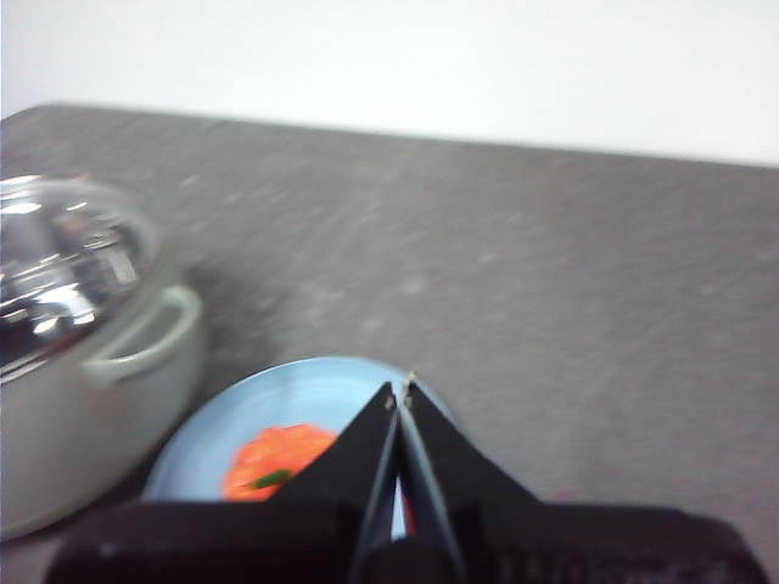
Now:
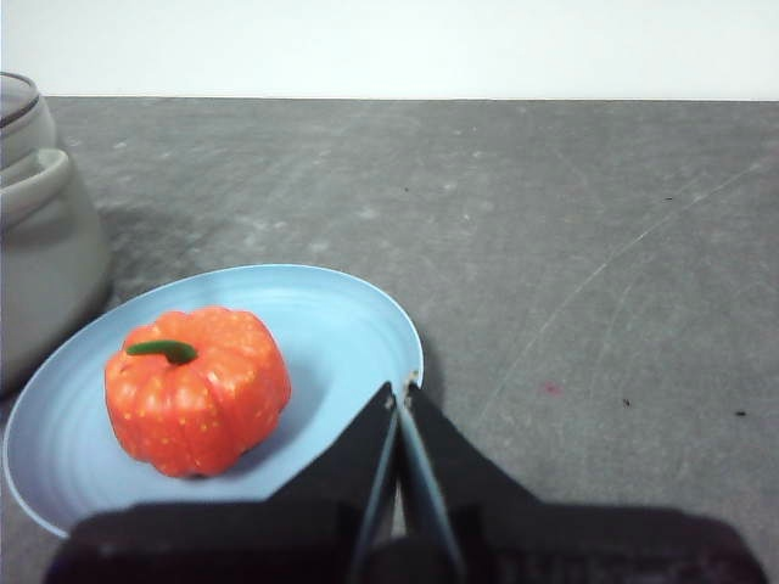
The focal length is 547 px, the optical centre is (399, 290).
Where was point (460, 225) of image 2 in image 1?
[496, 308]
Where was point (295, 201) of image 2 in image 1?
[350, 266]
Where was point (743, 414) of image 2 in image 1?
hidden
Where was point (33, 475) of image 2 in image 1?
hidden
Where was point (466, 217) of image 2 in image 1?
[501, 298]
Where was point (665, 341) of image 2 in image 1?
[661, 453]
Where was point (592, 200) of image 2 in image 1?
[614, 286]
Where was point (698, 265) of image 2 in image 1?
[699, 372]
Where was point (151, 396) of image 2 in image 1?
hidden
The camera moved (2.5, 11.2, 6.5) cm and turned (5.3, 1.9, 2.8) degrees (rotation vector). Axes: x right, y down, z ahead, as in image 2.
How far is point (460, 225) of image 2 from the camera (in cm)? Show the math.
In image 1: (496, 308)
Lens distortion: small
Without the rotation = (496, 308) rotated by (-5.3, -1.9, -2.8) degrees = (480, 354)
Disparity in y = 354 - 225 = 129 px
Pixels from centre = 354 - 290 = 64 px
Depth = (focal length × move down - pixels from centre × move ahead) / disparity = (547 × 11.2 - 64 × 6.5) / 129 = (6126.4 - 416) / 129 = 5710.4 / 129 = 44.3 cm
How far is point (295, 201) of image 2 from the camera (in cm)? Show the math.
In image 1: (350, 266)
Lens distortion: small
Without the rotation = (350, 266) rotated by (-5.3, -1.9, -2.8) degrees = (332, 320)
Disparity in y = 320 - 201 = 119 px
Pixels from centre = 320 - 290 = 30 px
Depth = (focal length × move down - pixels from centre × move ahead) / disparity = (547 × 11.2 - 30 × 6.5) / 119 = (6126.4 - 195) / 119 = 5931.4 / 119 = 49.8 cm
